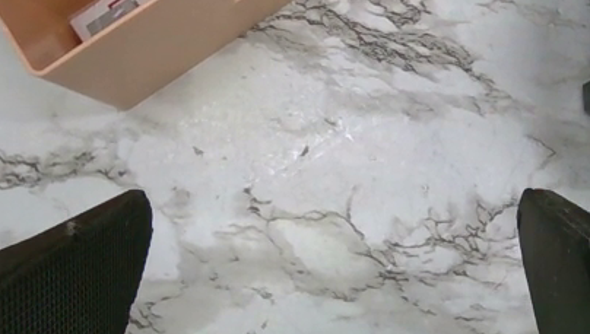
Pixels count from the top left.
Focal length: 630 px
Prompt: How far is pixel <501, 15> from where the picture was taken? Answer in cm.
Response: 32 cm

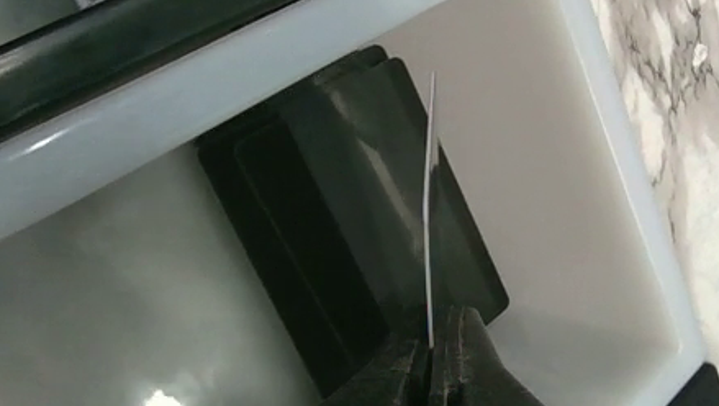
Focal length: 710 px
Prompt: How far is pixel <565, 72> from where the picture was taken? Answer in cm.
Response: 15 cm

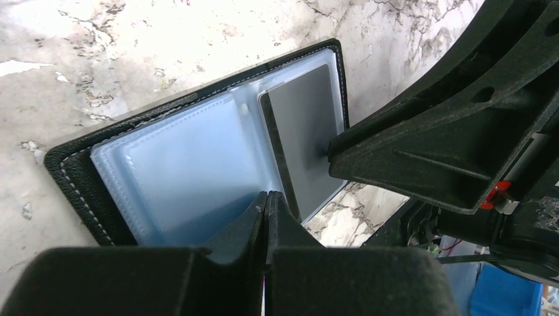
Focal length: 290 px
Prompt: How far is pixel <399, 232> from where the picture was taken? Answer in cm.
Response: 31 cm

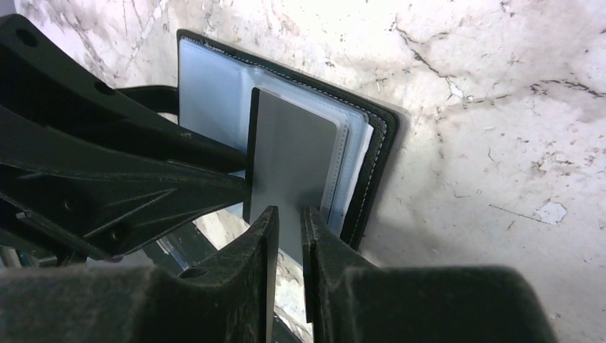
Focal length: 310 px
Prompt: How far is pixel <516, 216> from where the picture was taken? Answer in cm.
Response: 10 cm

